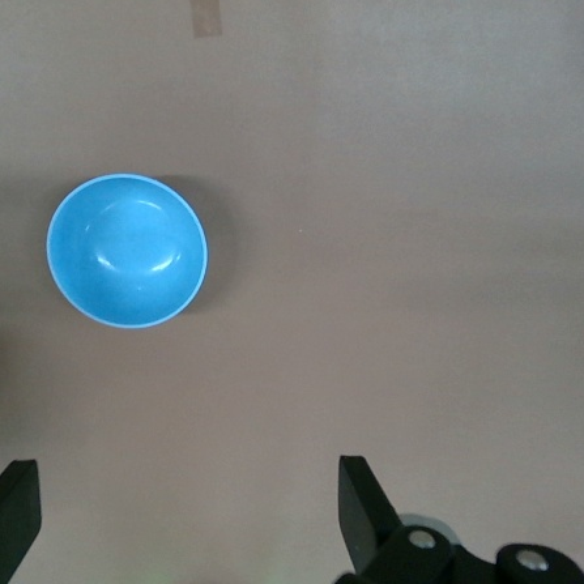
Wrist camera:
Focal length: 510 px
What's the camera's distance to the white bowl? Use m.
white bowl not visible
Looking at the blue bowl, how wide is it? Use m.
roughly 0.137 m
